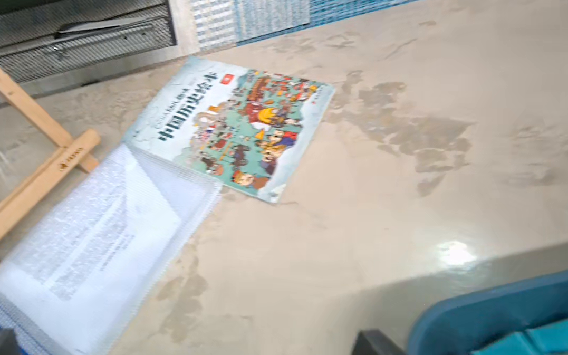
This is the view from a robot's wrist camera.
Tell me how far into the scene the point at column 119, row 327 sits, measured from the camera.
approximately 292 millimetres
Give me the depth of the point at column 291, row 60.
approximately 536 millimetres
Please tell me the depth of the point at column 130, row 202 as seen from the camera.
approximately 370 millimetres
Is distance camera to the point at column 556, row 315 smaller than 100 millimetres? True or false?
false
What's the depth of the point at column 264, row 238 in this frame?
approximately 354 millimetres
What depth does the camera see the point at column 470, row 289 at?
approximately 329 millimetres
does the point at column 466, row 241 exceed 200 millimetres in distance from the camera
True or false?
true
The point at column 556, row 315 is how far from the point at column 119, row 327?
approximately 315 millimetres
